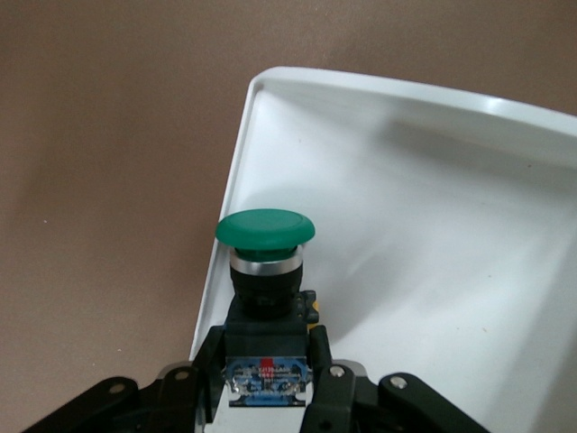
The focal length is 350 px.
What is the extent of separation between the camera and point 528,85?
215mm

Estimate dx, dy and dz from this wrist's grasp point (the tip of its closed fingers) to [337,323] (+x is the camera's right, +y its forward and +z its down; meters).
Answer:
(0.038, 0.038, 0.001)

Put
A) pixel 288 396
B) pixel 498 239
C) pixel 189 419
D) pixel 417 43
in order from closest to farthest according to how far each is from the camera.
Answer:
1. pixel 189 419
2. pixel 288 396
3. pixel 498 239
4. pixel 417 43

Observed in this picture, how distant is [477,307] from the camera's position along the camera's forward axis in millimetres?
190

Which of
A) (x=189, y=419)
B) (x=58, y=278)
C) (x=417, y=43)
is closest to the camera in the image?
(x=189, y=419)

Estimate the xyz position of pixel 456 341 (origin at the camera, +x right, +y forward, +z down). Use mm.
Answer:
(93, 195, 69)

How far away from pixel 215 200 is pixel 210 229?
2.1 cm

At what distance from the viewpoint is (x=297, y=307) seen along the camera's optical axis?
0.493ft

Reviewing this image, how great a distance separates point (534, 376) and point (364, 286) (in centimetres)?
10.3

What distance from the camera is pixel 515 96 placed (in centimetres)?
21.7

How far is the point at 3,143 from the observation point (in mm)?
227

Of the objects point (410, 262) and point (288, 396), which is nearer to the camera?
point (288, 396)

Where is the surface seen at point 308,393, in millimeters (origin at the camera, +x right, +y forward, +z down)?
(8, 153, 78)

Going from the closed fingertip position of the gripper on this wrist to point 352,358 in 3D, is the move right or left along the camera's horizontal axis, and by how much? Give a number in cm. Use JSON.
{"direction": "right", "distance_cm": 4.8}

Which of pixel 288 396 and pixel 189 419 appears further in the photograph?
pixel 288 396

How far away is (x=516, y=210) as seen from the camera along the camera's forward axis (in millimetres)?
179

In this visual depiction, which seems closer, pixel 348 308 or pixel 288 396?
pixel 288 396

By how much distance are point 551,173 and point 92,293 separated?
293 mm

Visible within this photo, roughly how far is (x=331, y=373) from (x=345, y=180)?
0.100 metres

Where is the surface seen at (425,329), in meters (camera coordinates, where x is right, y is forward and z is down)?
(0.077, 0.197, 0.063)

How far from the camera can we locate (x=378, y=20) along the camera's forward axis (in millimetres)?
209

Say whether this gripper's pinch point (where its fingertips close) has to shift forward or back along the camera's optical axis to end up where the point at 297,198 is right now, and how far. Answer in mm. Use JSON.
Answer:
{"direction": "forward", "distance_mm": 20}

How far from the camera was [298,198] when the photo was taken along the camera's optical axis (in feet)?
0.605

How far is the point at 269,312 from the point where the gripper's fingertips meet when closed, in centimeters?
3.1

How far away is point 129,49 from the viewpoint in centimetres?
21.5

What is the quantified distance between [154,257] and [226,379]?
128mm

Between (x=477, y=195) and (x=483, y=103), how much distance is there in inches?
3.41
